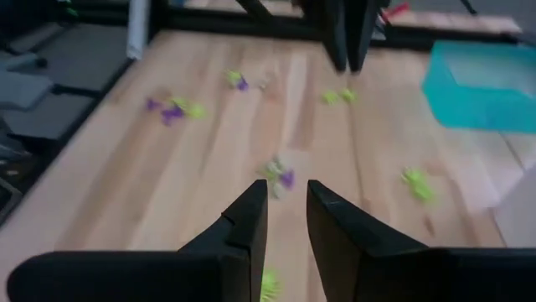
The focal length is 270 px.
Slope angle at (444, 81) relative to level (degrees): 84
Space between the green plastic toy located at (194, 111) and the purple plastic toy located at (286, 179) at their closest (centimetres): 14.8
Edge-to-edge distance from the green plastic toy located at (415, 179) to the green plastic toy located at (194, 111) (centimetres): 27.5
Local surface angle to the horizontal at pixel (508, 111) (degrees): 87
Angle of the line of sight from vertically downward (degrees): 40
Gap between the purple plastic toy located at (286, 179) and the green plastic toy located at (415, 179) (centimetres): 13.2
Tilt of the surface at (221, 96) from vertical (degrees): 90
